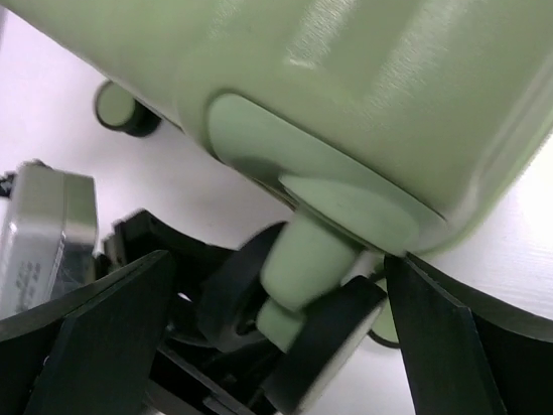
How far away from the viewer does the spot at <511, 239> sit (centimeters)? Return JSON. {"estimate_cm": 28.8}
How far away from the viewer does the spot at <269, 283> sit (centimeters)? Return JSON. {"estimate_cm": 14.3}
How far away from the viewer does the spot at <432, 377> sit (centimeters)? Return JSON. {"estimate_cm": 9.9}
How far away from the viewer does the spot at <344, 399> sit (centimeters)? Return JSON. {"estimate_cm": 32.2}
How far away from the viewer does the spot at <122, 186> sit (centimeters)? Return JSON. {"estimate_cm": 45.9}
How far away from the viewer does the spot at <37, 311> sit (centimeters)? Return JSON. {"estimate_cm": 9.1}
